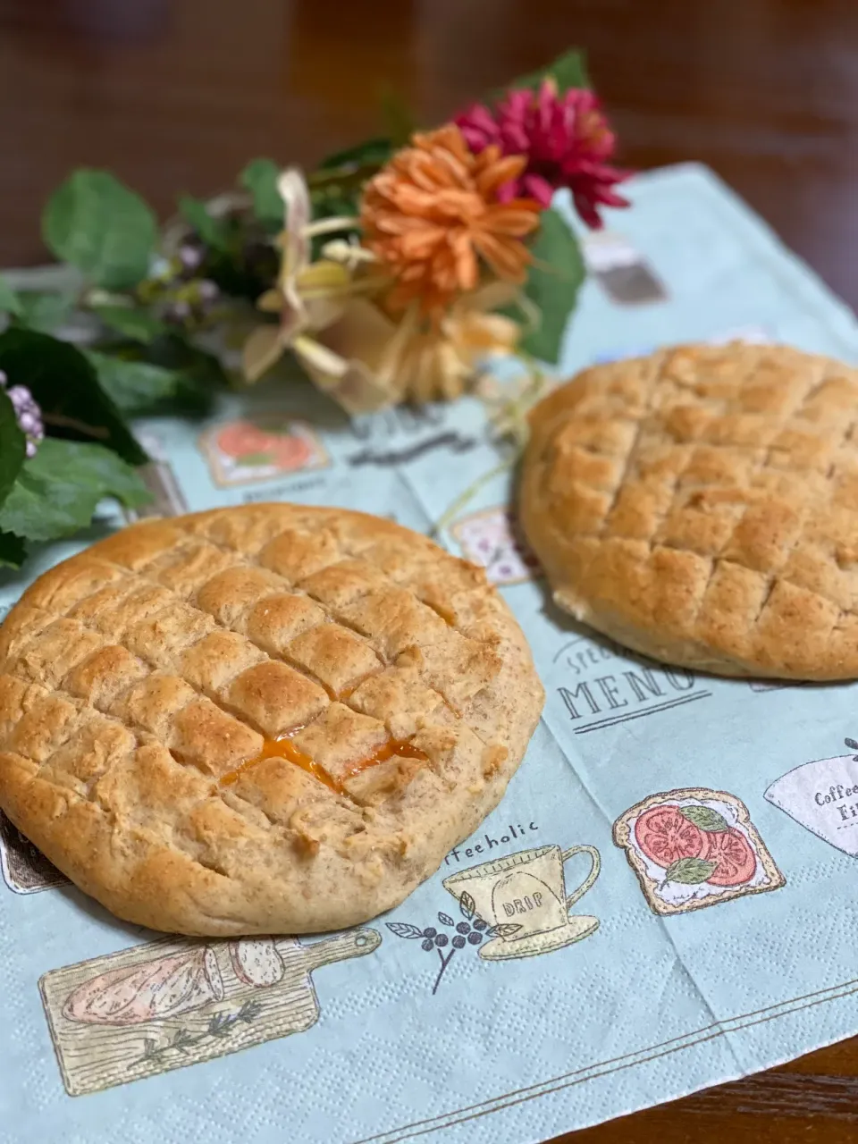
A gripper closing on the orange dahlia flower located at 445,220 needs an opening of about 6.2 cm.
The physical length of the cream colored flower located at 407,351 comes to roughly 7.4 cm.
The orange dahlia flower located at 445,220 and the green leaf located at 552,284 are 7.7 cm apart.
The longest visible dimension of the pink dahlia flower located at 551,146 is 5.9 cm.
